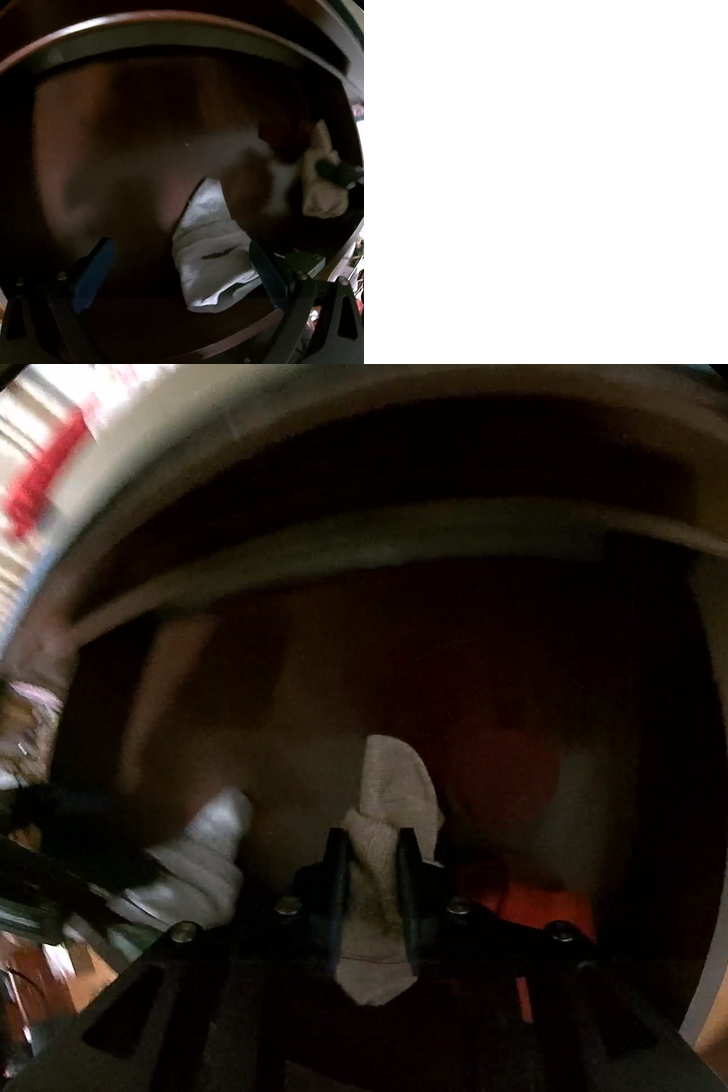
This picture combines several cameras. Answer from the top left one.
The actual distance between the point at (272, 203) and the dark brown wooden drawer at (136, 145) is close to 6.1 in.
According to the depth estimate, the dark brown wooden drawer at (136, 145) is 5.6 in from the camera.
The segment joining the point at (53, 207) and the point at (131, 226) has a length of 2.9 in.
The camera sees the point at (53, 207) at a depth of 4.6 in.
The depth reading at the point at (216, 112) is 6.4 in.
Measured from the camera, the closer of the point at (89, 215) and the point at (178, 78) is the point at (89, 215).
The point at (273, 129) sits 7.1 in from the camera.
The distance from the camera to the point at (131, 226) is 5.4 in.
